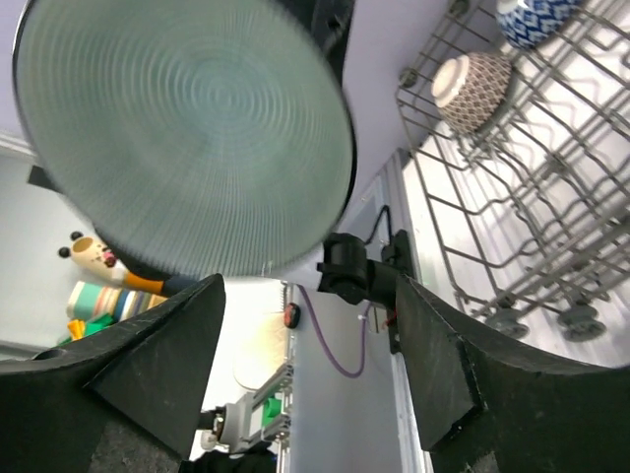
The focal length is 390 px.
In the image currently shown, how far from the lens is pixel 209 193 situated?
0.18 m

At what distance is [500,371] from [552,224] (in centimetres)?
39.0

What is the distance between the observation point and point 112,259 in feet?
7.43

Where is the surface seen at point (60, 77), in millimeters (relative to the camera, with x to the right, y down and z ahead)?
(-93, -56, 136)

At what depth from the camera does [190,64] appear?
155 mm

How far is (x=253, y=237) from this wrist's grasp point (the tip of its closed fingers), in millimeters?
38

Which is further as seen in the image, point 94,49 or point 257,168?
point 257,168

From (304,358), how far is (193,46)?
2.762 ft

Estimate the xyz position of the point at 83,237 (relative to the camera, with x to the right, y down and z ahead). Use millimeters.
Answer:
(-1420, 20, 2277)

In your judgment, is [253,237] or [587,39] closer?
[253,237]

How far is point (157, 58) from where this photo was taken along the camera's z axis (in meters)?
0.15

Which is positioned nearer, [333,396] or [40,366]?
[40,366]

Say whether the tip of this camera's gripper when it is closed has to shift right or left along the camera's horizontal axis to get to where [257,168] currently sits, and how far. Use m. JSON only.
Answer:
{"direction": "left", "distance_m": 0.024}

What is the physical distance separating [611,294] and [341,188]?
0.29m

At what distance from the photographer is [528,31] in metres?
0.47

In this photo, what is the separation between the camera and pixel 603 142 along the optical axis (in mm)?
365

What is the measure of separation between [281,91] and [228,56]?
2.4cm

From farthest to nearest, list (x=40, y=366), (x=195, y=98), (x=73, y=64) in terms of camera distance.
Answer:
(x=195, y=98), (x=73, y=64), (x=40, y=366)

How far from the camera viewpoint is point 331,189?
6.27 inches

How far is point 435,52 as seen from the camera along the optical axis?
60.9cm

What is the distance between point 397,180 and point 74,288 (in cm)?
205.1

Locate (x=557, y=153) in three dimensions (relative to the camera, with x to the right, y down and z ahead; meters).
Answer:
(0.248, -0.086, 0.406)

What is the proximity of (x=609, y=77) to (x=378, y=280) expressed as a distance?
35.7cm

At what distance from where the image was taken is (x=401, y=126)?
0.73 m

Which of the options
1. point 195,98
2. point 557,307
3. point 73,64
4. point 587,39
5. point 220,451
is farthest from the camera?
point 220,451

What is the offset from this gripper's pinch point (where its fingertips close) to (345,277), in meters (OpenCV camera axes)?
(0.036, 0.041, 0.387)

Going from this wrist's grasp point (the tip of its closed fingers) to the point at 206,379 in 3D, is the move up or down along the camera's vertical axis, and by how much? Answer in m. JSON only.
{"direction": "down", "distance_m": 0.029}
